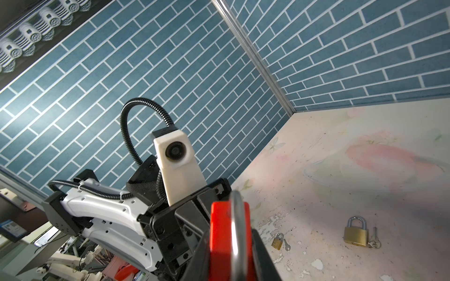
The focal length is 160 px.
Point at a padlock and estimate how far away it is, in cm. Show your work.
Position in the image: (355, 234)
Edges: (354, 245), (359, 216)
Apparent size = √((359 − 354)² + (245 − 216)²) = 29 px
True size ≈ 5.6 cm
Depth = focal length × true size ÷ apparent size = 160 × 5.6 ÷ 29 = 30.9 cm
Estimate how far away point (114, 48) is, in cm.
61.5
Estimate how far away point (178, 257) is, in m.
0.181
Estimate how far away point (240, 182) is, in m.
0.726
